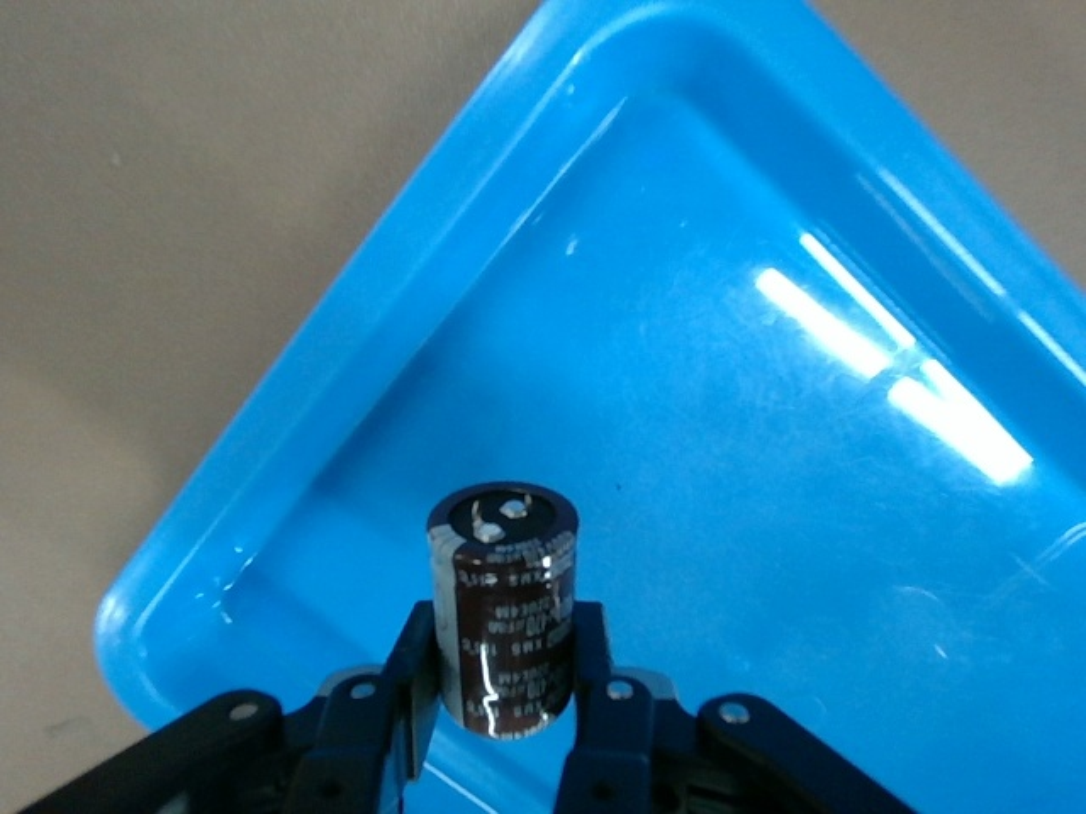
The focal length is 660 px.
> What would you say the width of the electrolytic capacitor is?
2.8 cm.
> Report the depth value at the electrolytic capacitor.
12.5 cm.
> what length is the electrolytic capacitor
5.2 cm.
